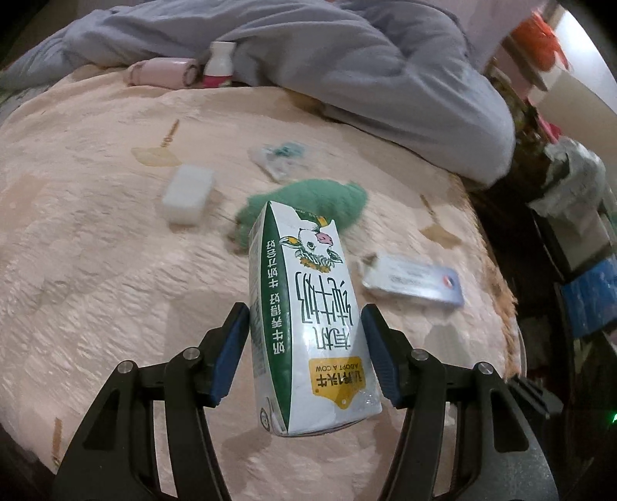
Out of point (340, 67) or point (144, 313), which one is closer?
point (144, 313)

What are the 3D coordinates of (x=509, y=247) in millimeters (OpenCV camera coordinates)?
(1298, -25, 1097)

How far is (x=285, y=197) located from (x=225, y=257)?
0.074 meters

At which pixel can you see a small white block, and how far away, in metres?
(188,194), 0.187 metres

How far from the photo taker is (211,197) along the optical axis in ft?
0.744

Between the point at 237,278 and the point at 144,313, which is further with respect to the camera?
the point at 237,278

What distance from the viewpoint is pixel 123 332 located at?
13.2 centimetres

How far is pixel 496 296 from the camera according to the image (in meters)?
0.262

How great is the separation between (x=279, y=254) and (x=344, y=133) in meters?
0.303

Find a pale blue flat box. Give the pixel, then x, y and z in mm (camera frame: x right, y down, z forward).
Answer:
[416, 281], at (108, 29, 213)

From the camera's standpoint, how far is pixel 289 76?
0.298m

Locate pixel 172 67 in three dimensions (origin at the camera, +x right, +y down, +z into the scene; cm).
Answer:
(-23.1, -31.9, 26.8)

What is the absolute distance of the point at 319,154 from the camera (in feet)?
1.024

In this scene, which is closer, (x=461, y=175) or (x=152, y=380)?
(x=152, y=380)

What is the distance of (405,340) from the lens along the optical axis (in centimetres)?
8.4

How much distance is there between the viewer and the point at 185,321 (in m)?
0.157

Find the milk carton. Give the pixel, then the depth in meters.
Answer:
(309, 320), 0.095 meters

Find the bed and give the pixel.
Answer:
(96, 250)

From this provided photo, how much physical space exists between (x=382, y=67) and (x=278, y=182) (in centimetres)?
22.9

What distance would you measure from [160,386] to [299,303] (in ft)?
0.212

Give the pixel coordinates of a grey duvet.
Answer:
(347, 66)

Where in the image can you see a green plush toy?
[309,204]

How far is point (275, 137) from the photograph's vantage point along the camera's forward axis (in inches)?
12.16
